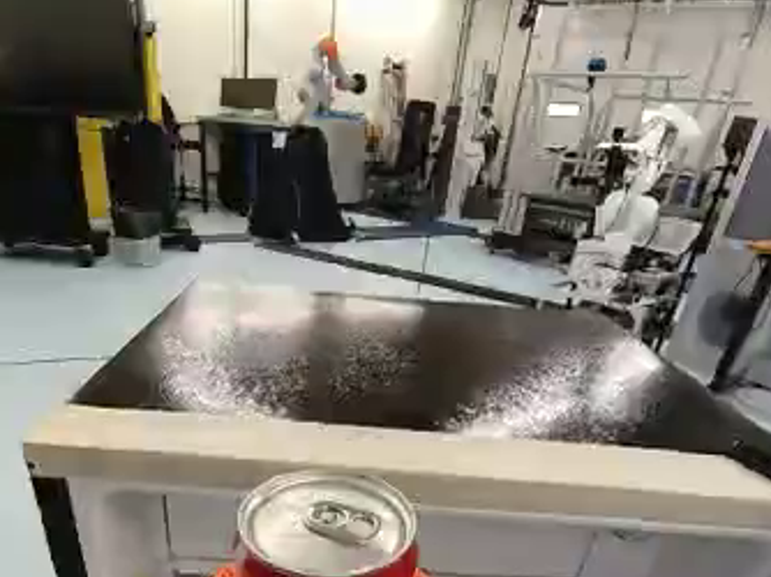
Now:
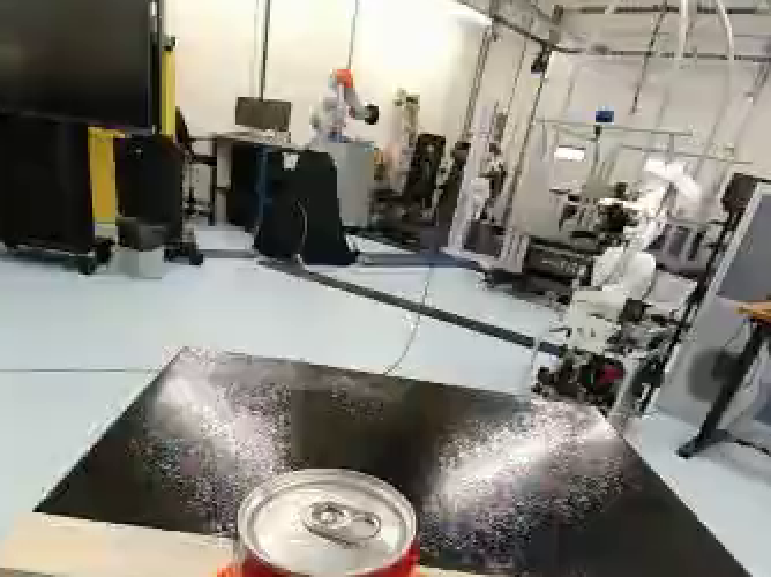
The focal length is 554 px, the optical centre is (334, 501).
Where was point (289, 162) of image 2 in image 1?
[279, 141]
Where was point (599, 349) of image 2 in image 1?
[605, 299]
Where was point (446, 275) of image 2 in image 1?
[445, 244]
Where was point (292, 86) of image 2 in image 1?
[276, 62]
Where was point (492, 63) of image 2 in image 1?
[478, 22]
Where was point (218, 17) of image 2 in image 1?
out of view
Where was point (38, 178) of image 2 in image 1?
[30, 174]
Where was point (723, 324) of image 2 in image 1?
[731, 266]
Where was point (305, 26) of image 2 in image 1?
[285, 0]
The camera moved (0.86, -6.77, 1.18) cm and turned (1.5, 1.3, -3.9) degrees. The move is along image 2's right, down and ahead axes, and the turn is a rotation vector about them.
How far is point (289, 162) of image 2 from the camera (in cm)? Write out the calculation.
Same point in image 1: (279, 141)
Lens distortion: small
Without the rotation = (279, 141) rotated by (-1.5, -1.3, 3.9) degrees = (291, 157)
Disparity in y = 157 - 162 = -5 px, too small to triangulate
Depth by eye ≈ 574.6 cm
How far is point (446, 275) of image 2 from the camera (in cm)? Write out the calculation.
Same point in image 1: (445, 244)
Lens distortion: small
Without the rotation = (445, 244) rotated by (-1.5, -1.3, 3.9) degrees = (447, 270)
Disparity in y = 270 - 275 = -5 px, too small to triangulate
Depth by eye ≈ 601.4 cm
